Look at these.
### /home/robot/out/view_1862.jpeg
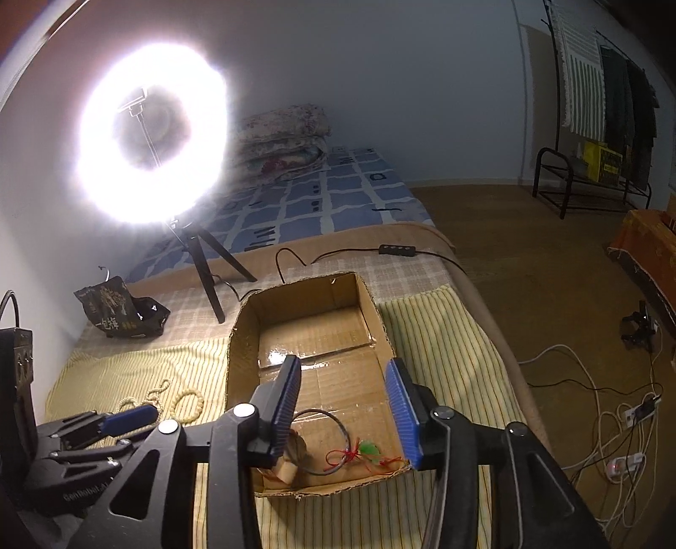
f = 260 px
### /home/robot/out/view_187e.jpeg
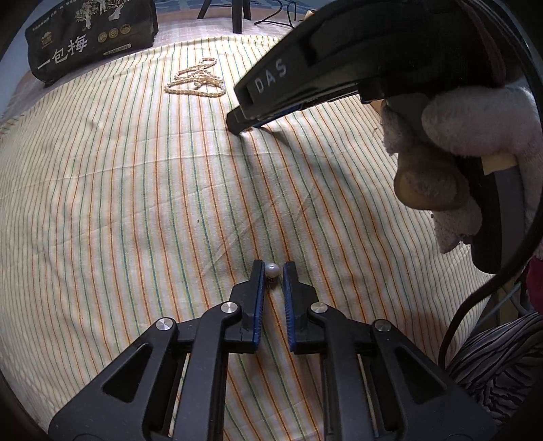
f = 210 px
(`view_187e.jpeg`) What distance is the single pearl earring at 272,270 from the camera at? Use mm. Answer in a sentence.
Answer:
The camera is separated from the single pearl earring at 272,270 by 119 mm.
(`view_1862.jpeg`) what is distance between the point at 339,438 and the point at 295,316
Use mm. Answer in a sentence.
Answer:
The estimated distance from the point at 295,316 to the point at 339,438 is 194 mm.
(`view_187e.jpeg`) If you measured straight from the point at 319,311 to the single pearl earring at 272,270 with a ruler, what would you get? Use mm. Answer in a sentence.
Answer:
The real-world distance between the point at 319,311 and the single pearl earring at 272,270 is approximately 47 mm.
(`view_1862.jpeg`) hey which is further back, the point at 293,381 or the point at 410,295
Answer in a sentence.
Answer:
Given the point at 293,381 and the point at 410,295, the farther one from the lens is the point at 410,295.
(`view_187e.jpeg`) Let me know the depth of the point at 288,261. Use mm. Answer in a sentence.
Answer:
The range from the camera to the point at 288,261 is 126 mm.
